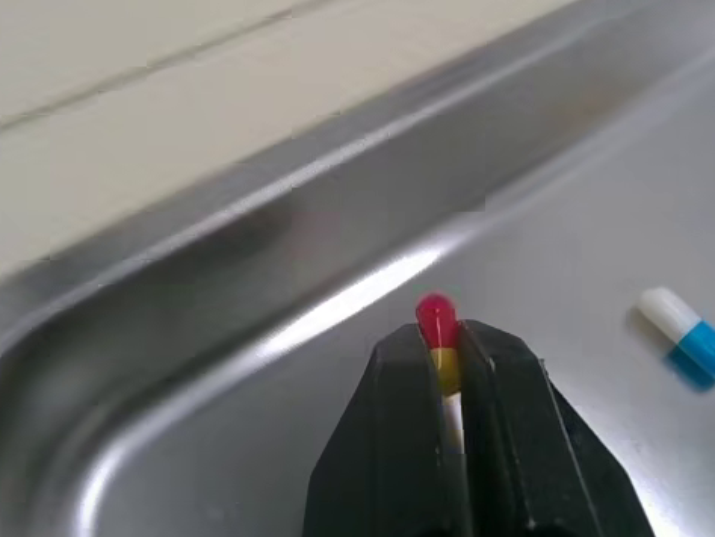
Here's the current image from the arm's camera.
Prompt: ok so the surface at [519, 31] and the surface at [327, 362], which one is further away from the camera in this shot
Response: the surface at [519, 31]

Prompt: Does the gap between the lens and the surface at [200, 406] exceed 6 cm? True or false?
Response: true

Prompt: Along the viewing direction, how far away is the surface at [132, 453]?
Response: 11.4 cm

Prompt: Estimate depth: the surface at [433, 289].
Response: 14.0 cm

